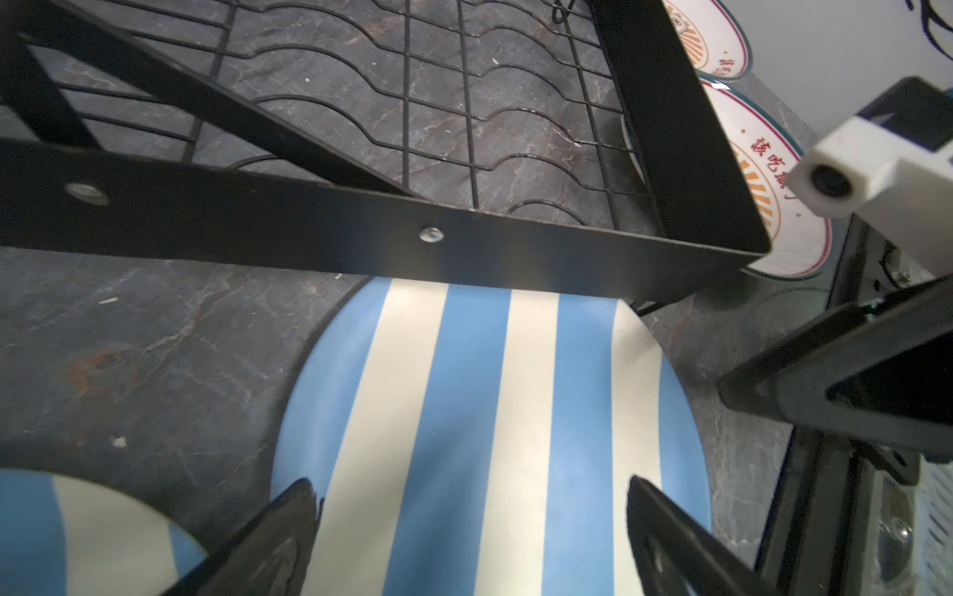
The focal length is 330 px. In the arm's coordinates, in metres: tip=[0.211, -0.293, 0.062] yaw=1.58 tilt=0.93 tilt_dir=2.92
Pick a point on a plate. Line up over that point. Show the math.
Plate: pixel (481, 410)
Going straight down, the gripper lands at: (433, 485)
Offset right in the picture ≈ 0.021 m
Offset up in the picture ≈ 0.029 m
Picture right, in the arm's axes = (cos(yaw), sin(yaw)) = (cos(1.58), sin(1.58)) = (-0.009, 1.000)
Picture up, in the arm's axes = (-sin(yaw), cos(yaw)) = (-1.000, -0.009)
Move = offset right × picture right + offset up × picture up = 0.021 × (-0.009, 1.000) + 0.029 × (-1.000, -0.009) = (-0.029, 0.021) m
Goal = tip + move = (0.211, -0.293) + (-0.029, 0.021) = (0.182, -0.272) m
Distance to move = √((-0.029)² + 0.021²) = 0.036 m
Lined up already (within 0.02 m)? 0.036 ≥ 0.02, so no
